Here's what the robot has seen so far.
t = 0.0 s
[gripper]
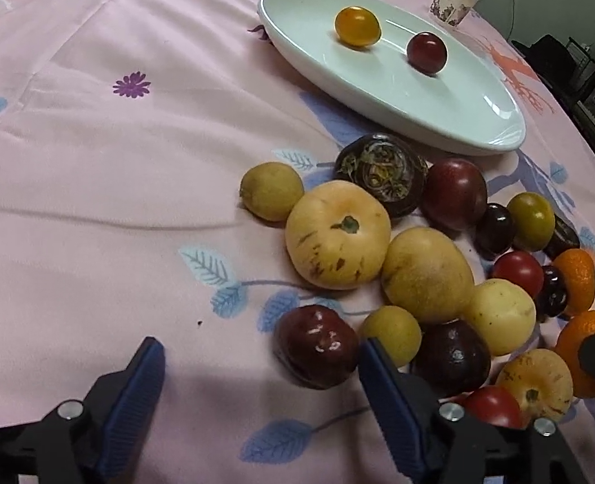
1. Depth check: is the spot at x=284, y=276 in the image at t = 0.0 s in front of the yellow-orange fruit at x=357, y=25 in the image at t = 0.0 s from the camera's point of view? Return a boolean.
true
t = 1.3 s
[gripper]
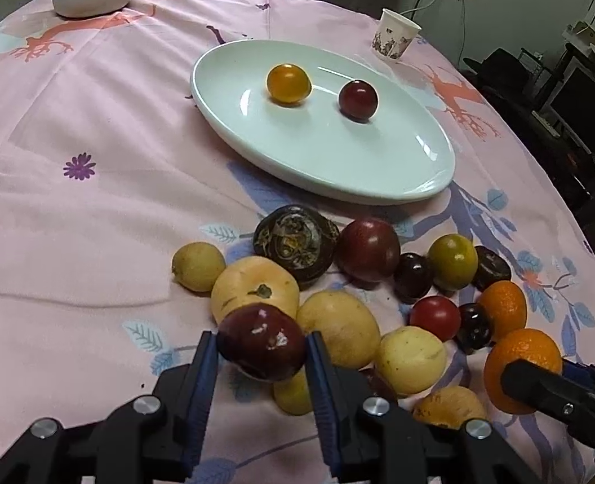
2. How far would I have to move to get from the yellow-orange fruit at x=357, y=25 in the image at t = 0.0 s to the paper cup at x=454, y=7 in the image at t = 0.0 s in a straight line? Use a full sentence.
The straight-line distance between the yellow-orange fruit at x=357, y=25 in the image at t = 0.0 s and the paper cup at x=454, y=7 in the image at t = 0.0 s is 32.4 cm.
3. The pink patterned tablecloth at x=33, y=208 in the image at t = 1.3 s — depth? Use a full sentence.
The distance between the lens and the pink patterned tablecloth at x=33, y=208 in the image at t = 1.3 s is 17.3 cm.
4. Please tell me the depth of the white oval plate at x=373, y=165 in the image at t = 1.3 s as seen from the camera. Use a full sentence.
The white oval plate at x=373, y=165 in the image at t = 1.3 s sits 29.5 cm from the camera.
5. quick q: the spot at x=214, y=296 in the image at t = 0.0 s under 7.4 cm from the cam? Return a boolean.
false
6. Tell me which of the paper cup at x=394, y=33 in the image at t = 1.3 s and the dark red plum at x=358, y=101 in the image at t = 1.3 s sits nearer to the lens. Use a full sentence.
Between the paper cup at x=394, y=33 in the image at t = 1.3 s and the dark red plum at x=358, y=101 in the image at t = 1.3 s, the lens is nearest to the dark red plum.
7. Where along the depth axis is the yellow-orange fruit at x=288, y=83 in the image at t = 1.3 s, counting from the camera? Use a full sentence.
The camera depth at the yellow-orange fruit at x=288, y=83 in the image at t = 1.3 s is 29.5 cm.
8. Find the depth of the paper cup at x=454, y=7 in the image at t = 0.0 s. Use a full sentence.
The paper cup at x=454, y=7 in the image at t = 0.0 s is at a depth of 42.1 cm.
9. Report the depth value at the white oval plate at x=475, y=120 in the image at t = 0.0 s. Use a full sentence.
Relative to the camera, the white oval plate at x=475, y=120 in the image at t = 0.0 s sits at a depth of 27.2 cm.
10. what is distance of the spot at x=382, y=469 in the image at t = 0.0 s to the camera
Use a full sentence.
Along the camera's viewing axis, the spot at x=382, y=469 in the image at t = 0.0 s is 10.5 cm out.
